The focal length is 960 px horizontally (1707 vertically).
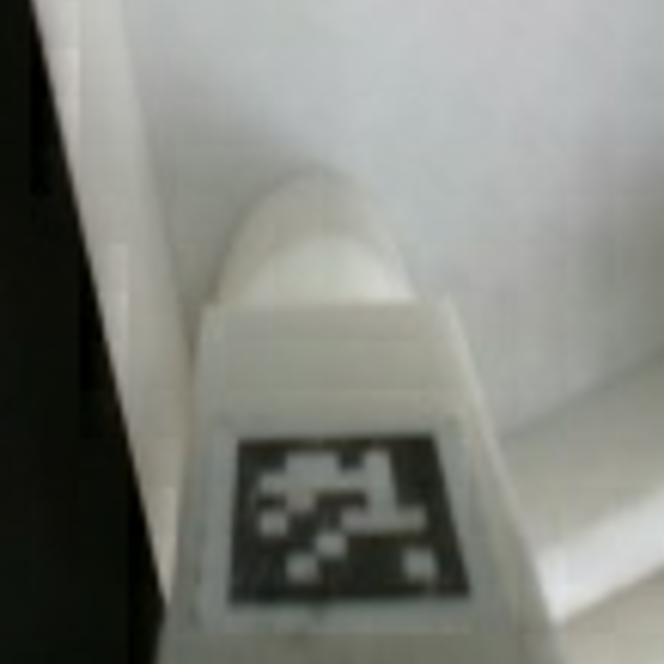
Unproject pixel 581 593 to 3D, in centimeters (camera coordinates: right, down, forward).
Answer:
(3.7, 2.2, 14.5)

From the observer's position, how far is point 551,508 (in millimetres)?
153

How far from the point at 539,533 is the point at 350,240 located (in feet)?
0.127

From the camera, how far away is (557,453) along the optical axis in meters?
0.161

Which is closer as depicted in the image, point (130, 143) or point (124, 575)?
point (130, 143)

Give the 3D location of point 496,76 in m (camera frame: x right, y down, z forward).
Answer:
(0.027, -0.024, 0.159)

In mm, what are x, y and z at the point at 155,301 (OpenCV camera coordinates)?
(-25, -2, 134)

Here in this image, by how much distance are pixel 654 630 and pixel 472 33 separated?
0.059m

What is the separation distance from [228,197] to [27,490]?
45 mm

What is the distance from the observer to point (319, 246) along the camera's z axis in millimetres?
144

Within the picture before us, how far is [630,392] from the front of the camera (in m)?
0.165

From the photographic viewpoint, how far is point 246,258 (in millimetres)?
149

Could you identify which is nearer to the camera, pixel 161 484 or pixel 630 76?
pixel 161 484

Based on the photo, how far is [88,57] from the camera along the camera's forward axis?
12.5 centimetres

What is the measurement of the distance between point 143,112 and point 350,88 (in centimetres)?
3.4

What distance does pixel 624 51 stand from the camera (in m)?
0.160

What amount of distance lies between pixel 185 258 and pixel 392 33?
0.130 feet

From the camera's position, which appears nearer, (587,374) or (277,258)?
(277,258)

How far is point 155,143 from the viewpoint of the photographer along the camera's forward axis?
15.4cm

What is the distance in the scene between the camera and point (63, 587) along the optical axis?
165mm

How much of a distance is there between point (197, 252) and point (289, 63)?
23 millimetres
